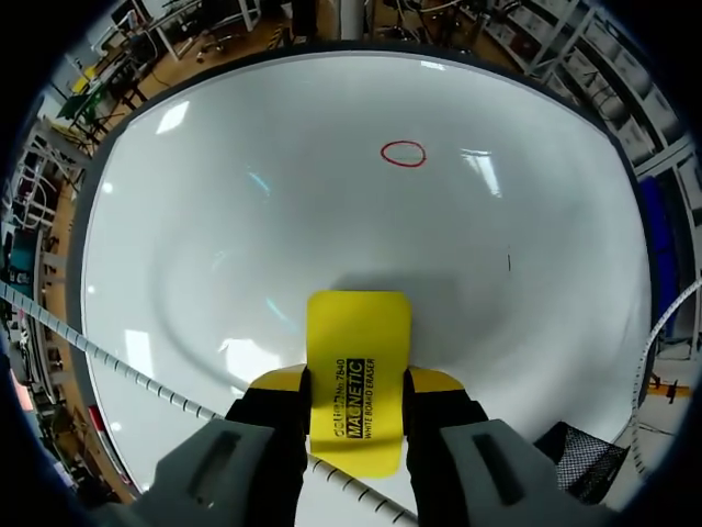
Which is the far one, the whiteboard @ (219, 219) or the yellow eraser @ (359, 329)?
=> the whiteboard
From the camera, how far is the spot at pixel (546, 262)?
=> 13.8cm
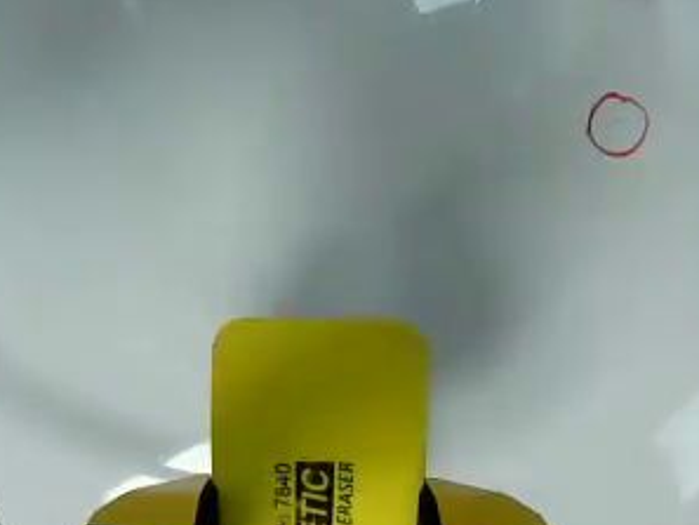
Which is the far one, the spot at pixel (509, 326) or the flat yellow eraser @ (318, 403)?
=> the spot at pixel (509, 326)
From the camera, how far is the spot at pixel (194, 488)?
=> 9.0cm
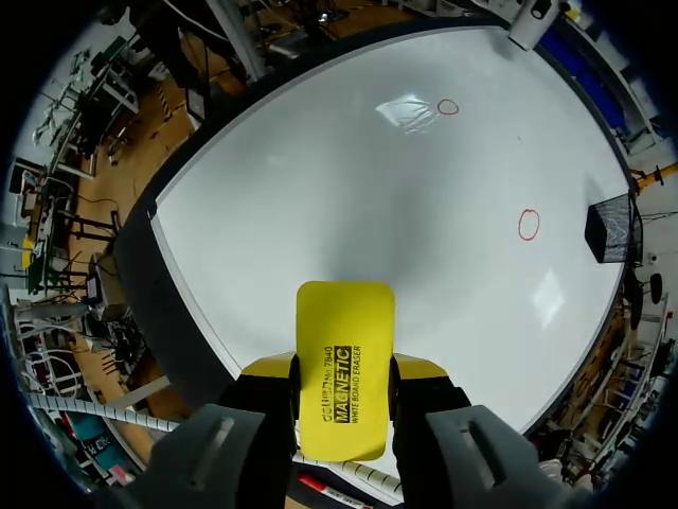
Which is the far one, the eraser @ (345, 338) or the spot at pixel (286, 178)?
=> the spot at pixel (286, 178)
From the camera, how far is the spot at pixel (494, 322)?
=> 18.5cm
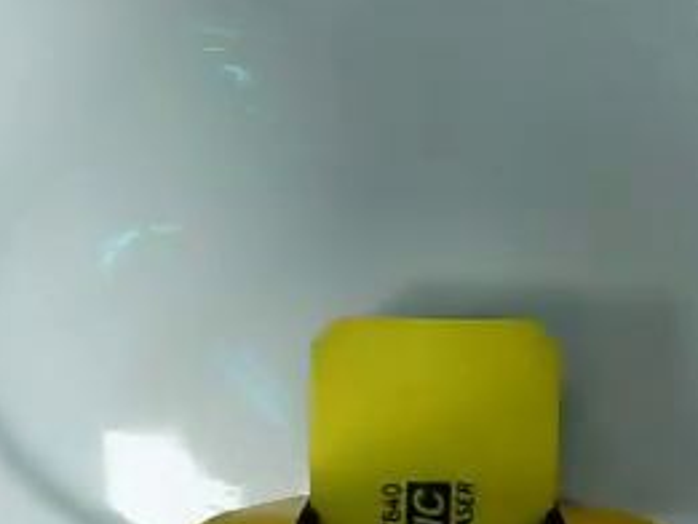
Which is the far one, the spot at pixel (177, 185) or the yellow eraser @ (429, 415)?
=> the spot at pixel (177, 185)
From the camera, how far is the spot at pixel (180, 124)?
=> 15.3cm
